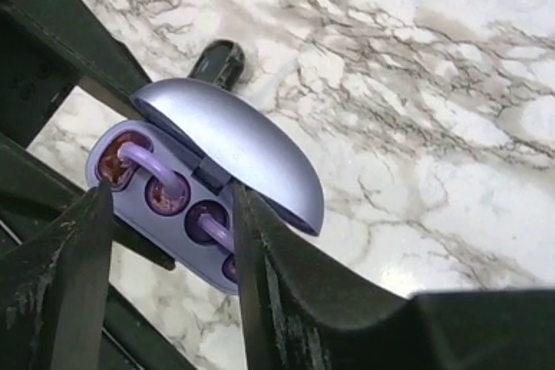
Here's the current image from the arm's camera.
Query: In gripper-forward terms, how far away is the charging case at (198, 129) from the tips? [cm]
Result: Approx. 1.0 cm.
